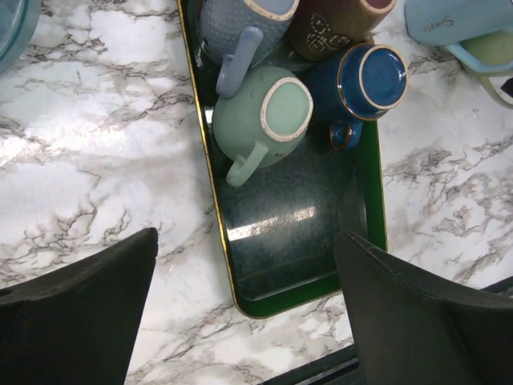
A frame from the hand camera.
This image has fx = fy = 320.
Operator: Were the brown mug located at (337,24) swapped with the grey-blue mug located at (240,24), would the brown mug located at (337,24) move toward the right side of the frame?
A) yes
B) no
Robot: B
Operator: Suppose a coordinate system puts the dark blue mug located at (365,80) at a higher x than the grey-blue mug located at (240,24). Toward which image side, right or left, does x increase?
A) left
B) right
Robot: B
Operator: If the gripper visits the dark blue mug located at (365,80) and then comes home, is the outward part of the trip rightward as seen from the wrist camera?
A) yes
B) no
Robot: A
